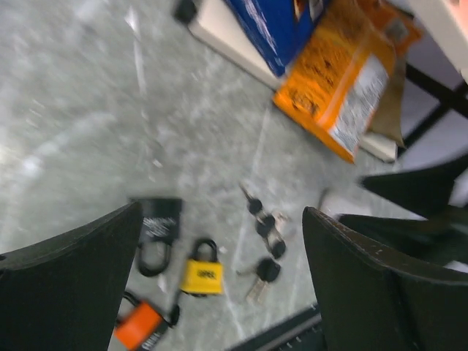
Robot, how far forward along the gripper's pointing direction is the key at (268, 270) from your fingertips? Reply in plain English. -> 7 centimeters ahead.
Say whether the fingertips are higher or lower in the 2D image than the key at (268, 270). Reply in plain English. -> In the 2D image, the fingertips appear higher than the key at (268, 270).
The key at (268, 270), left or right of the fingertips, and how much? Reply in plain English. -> 5 centimeters to the right, roughly.
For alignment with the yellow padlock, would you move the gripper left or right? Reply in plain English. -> My answer: left.
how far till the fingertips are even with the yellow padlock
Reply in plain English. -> I'd say 4 centimeters.
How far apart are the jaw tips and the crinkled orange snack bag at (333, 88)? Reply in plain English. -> Distance is 34 centimeters.
